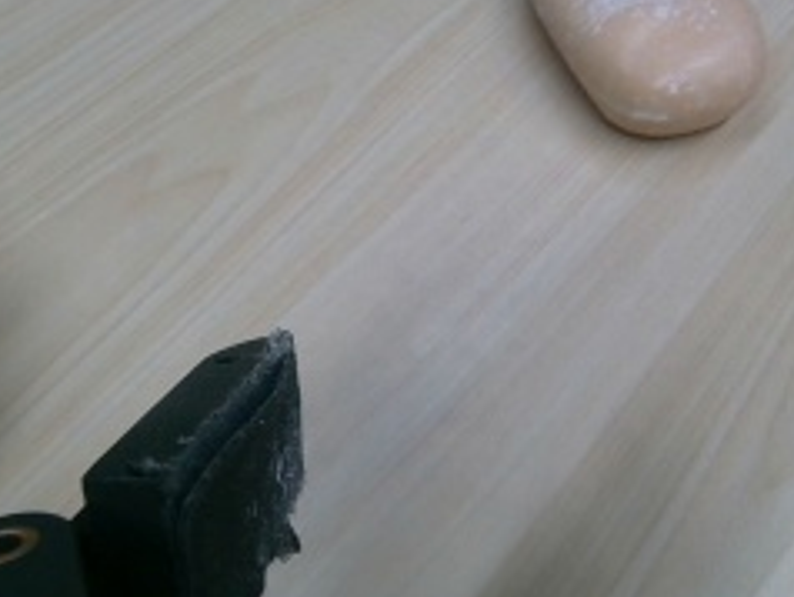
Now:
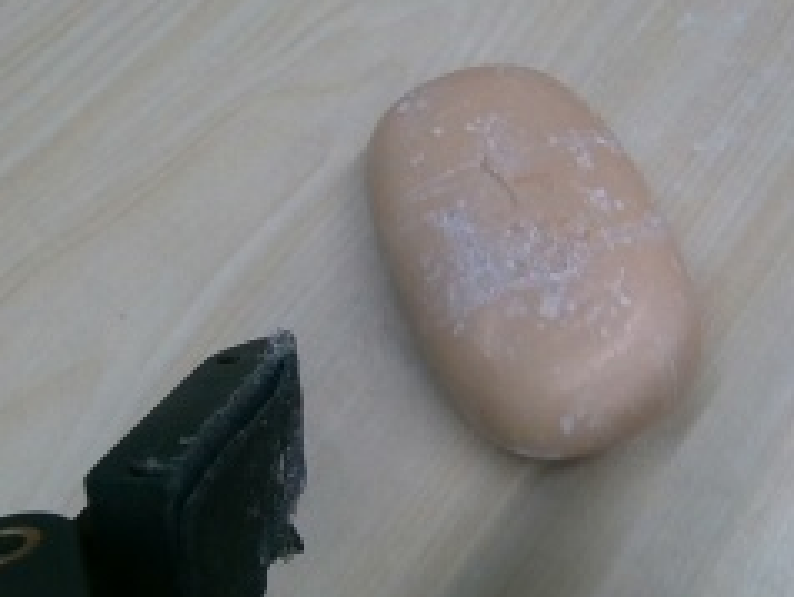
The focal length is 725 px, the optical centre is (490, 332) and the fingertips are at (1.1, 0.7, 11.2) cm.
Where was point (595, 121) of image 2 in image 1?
out of view
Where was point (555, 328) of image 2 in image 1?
[665, 25]
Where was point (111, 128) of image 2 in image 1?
out of view
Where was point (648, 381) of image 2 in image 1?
[731, 62]
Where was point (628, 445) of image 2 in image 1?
[715, 133]
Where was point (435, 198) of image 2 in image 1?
out of view
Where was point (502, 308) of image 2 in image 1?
[628, 14]
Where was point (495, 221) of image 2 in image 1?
out of view
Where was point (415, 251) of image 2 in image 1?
out of view
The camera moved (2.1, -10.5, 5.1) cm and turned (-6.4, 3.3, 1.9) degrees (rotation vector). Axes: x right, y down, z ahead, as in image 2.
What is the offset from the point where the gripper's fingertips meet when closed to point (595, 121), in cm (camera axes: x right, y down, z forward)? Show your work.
Same point in image 1: out of view, so can't triangulate
Depth by eye ~ 16.0 cm
Right of the camera = (x - centre x) * depth / focal length = (595 - 490) * 16.0 / 725 = 2.3 cm
Down from the camera = (y - centre y) * depth / focal length = (121 - 332) * 16.0 / 725 = -4.7 cm
From the fingertips = (right, down, depth) - fingertips = (2.3, -4.7, 16.0) - (1.1, 0.7, 11.2) = (1.2, -5.4, 4.8) cm
Between the fingers? no
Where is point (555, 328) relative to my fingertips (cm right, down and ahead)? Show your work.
Same point in image 1: (665, 25)
Lens distortion: small
Without the rotation = (665, 25) rotated by (6.4, -3.3, -1.9) degrees = (618, -77)
Shift in y = -77 - 328 = -405 px
Pixels from centre = -77 - 332 = -409 px
Depth = (focal length * move down - pixels from centre * move ahead) / shift = (725 * (-10.5) - (-409) * 5.1) / (-405) = (-7612.5 - (-2085.9)) / (-405) = -5526.6 / (-405) = 13.6 cm
Right of the camera = (x - centre x) * depth / focal length = (555 - 490) * 13.6 / 725 = 1.2 cm
Down from the camera = (y - centre y) * depth / focal length = (328 - 332) * 13.6 / 725 = -0.1 cm
From the fingertips = (right, down, depth) - fingertips = (1.2, -0.1, 13.6) - (1.1, 0.7, 11.2) = (0.1, -0.8, 2.4) cm
Between the fingers? no
